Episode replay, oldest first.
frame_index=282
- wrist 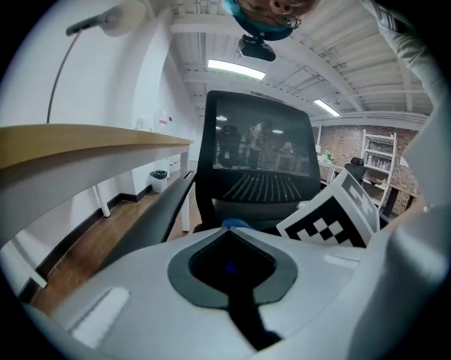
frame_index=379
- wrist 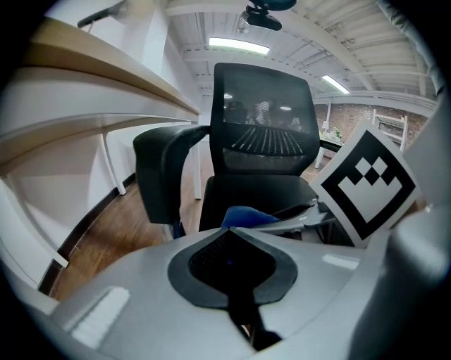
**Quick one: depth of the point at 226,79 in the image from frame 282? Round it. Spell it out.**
Two hundred sixty-eight centimetres.

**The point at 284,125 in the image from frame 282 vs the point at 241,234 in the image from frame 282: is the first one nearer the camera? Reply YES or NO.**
NO.

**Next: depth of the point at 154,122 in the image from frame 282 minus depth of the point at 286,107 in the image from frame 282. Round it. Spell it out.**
One hundred seventeen centimetres.

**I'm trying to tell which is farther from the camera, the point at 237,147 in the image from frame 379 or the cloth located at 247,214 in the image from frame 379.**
The point at 237,147 in the image from frame 379.

